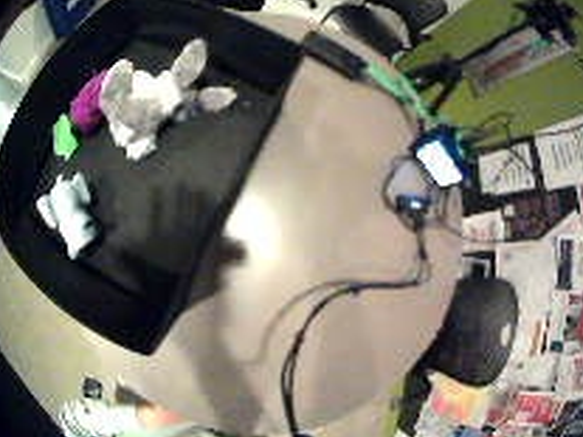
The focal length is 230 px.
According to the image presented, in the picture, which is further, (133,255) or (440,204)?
(440,204)

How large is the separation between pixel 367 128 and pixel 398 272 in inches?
12.61

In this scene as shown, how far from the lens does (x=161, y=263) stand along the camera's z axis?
30.2cm

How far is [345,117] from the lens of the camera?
0.448 metres

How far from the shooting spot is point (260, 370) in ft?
1.070

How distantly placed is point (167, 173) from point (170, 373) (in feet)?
1.041

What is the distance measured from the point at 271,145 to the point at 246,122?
5.9 cm

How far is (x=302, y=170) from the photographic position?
1.309ft

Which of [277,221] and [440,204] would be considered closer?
[277,221]

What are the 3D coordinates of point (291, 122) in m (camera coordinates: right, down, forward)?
(-0.002, -0.178, 0.406)

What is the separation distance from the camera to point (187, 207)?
12.77 inches

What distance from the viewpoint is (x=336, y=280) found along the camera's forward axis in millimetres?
393

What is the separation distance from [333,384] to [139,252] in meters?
0.402

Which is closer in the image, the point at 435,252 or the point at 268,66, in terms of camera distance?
the point at 268,66

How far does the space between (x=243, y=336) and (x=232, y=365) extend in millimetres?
55

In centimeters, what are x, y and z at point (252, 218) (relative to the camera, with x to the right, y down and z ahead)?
(-6.2, 0.1, 36.0)

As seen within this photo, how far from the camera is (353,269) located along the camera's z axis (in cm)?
40.6

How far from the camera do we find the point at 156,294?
0.293 m

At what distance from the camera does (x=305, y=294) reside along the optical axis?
0.368 meters

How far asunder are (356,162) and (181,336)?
443 millimetres

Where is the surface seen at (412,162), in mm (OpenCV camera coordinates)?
(294, -134, 498)
